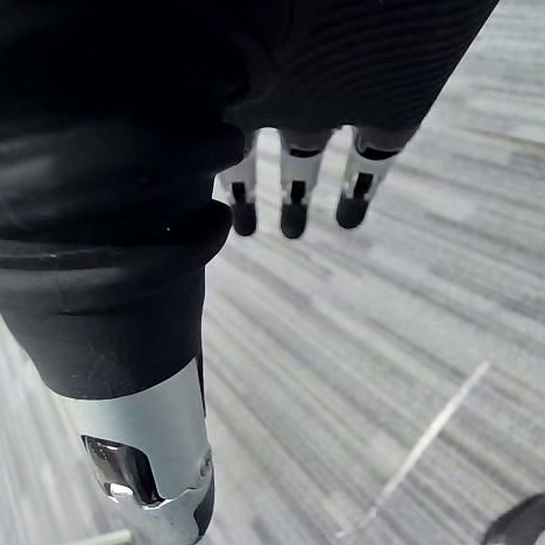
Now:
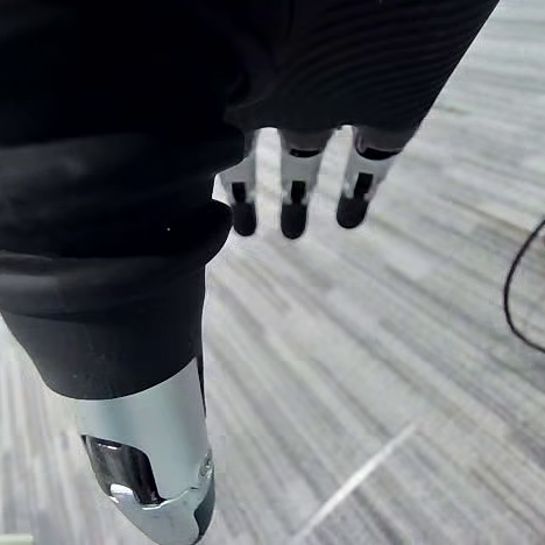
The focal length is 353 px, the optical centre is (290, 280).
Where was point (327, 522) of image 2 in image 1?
[418, 466]
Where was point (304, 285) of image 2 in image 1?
[341, 248]
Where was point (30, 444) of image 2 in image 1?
hidden
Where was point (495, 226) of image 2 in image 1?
[533, 150]
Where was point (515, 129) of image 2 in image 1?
[534, 46]
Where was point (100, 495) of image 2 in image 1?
hidden
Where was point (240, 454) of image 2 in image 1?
[315, 420]
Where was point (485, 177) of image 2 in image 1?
[511, 102]
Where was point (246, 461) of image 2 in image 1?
[323, 425]
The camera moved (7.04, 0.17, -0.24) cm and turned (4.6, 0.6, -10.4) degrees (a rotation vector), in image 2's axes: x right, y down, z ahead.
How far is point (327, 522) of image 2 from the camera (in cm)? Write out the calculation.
Same point in image 1: (418, 466)
Lens distortion: small
With the camera's turn undone = (418, 466) rotated by (-4.6, -0.6, 10.4) degrees = (380, 524)
Parallax in x = 380 − 327 = 53 px
Pixels from centre = 380 − 290 = 90 px
Depth = (focal length × move right − pixels from centre × move ahead) / parallax = (353 × 7.04 − 90 × (-0.24)) / 53 = (2485.12 − (-21.6)) / 53 = 2506.72 / 53 = 47.3 cm
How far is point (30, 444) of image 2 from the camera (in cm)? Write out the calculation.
Same point in image 1: hidden, so can't triangulate
Estimated depth ≈ 85.0 cm
